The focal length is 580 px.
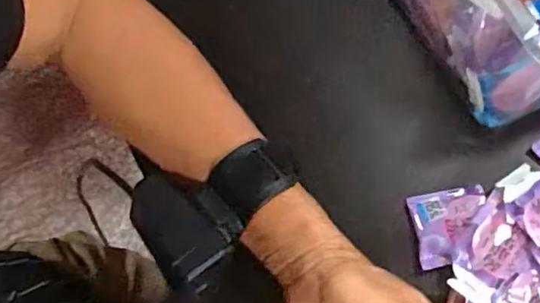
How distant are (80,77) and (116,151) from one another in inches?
33.85

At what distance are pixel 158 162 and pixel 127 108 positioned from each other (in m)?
0.035

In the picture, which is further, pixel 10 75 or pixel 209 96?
pixel 10 75

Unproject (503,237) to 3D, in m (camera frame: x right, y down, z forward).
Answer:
(0.143, 0.053, 0.337)

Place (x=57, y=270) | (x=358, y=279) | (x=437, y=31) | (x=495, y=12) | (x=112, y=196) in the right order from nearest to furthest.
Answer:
(x=358, y=279) → (x=495, y=12) → (x=437, y=31) → (x=57, y=270) → (x=112, y=196)

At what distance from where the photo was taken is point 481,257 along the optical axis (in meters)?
0.335

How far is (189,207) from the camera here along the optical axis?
0.323 m

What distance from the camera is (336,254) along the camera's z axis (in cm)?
30.1

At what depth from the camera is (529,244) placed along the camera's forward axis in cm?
33.5

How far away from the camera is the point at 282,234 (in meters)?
0.311

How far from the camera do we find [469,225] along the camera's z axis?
1.129 feet

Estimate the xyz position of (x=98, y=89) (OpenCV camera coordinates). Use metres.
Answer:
(-0.096, -0.035, 0.345)

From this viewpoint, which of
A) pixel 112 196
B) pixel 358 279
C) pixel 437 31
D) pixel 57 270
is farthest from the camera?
pixel 112 196

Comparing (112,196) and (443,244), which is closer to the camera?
(443,244)

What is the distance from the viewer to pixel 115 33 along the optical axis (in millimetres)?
339

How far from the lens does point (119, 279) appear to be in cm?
50.6

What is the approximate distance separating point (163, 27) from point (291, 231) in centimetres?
14.0

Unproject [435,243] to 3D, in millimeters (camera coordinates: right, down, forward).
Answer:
(102, 57, 343)

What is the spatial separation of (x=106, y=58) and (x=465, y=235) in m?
0.234

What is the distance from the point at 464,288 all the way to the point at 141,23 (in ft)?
0.794

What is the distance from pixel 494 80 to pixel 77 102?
100.0 cm

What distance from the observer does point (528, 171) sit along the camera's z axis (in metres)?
0.357
